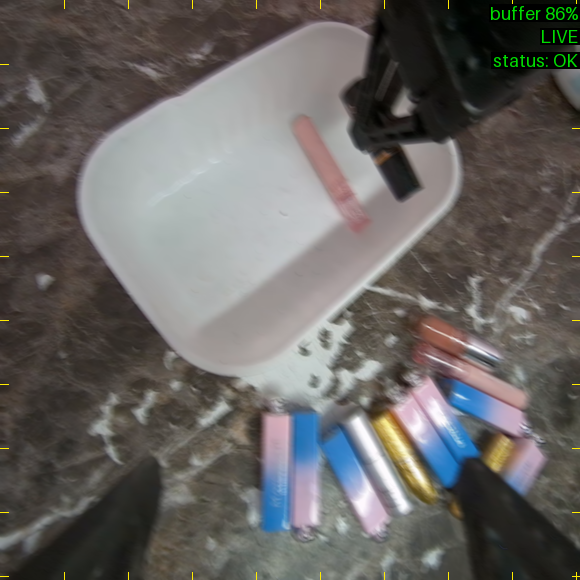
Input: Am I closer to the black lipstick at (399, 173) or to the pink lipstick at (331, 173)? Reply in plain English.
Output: Relative to the fingertips, the closer of the black lipstick at (399, 173) and the pink lipstick at (331, 173) is the black lipstick.
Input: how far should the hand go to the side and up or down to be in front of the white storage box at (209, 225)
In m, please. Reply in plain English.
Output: Aligning the claw with the white storage box at (209, 225) in the tool frame takes 0.080 m left and 0.013 m up.
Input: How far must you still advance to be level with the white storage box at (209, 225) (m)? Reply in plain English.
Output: The white storage box at (209, 225) lies ahead of the gripper tips, along the gripper axis, by 0.190 m.
